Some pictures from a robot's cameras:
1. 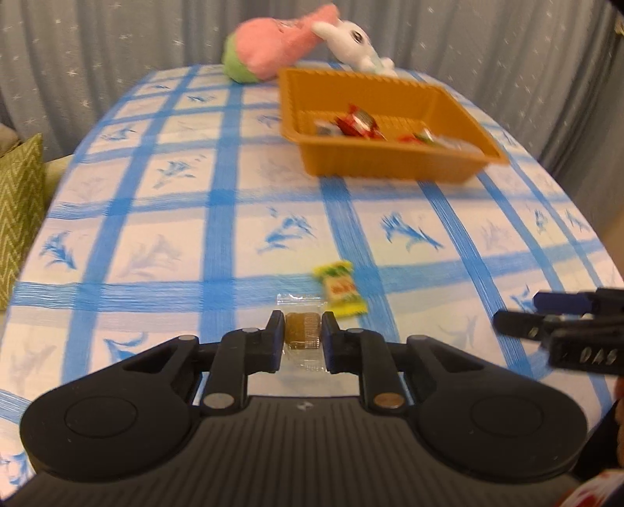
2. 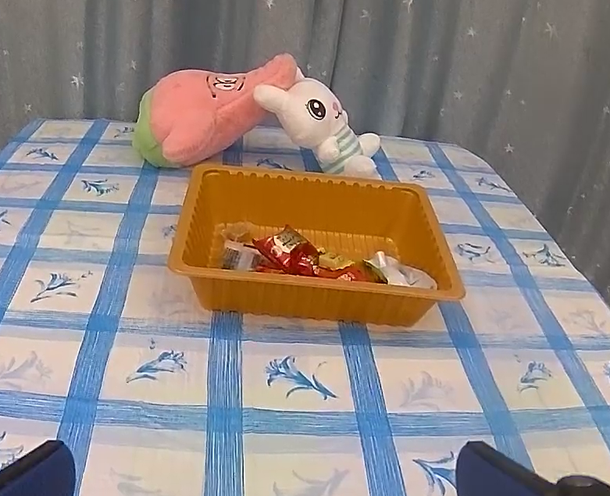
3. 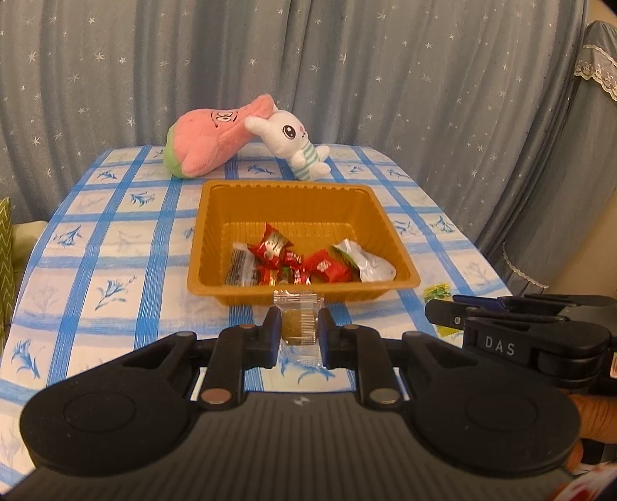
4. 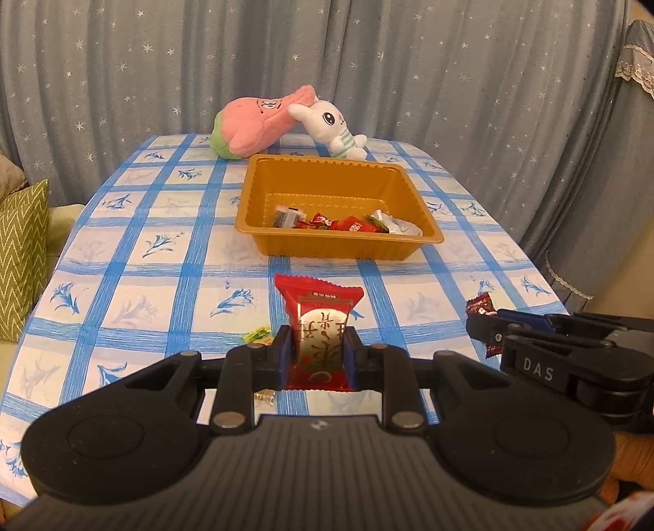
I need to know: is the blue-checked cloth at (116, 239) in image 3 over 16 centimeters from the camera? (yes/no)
Yes
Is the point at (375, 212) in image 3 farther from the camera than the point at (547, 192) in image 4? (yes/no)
No
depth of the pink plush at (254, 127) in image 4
55.6 centimeters
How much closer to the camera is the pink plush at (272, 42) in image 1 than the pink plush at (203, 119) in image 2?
32.8 centimeters
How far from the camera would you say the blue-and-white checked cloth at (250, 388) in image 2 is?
47.0 centimeters
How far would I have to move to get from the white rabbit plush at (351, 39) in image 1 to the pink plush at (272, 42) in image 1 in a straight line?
14.0 centimeters
